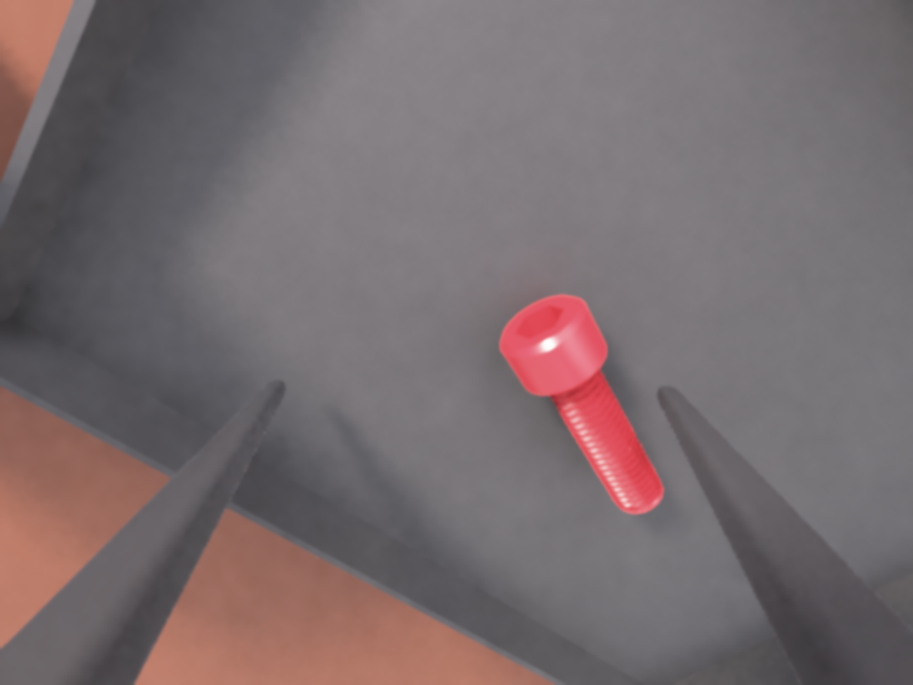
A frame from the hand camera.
**Question:** Determine whether the gripper is lined up with the tray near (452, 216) to a tolerance of 5 centimetres. Return JSON.
**Answer:** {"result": true}

**Question:** How would the gripper need to translate, in its own coordinates, for its tips to touch pixel (450, 571) (centimetres)? Return JSON. Positive means left and up and forward.
**Answer:** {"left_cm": 0.5, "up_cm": -7.4, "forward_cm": 0.9}

**Question:** Work out how the tool tip must move in its own frame to touch pixel (494, 417). In centimetres, please. Return JSON. Count left and up and forward as positive.
**Answer:** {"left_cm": -0.6, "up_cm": -1.5, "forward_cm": 1.0}

**Question:** Compute the left/right, up/down and forward/back components of the move to pixel (823, 44), in the hand frame. In centimetres, please. Return JSON. Count left and up and forward as positive.
**Answer:** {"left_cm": -5.7, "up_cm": 6.3, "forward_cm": 1.1}

**Question:** Which direction, left or right, aligns the end effector with the bolt? Return JSON.
**Answer:** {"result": "right"}

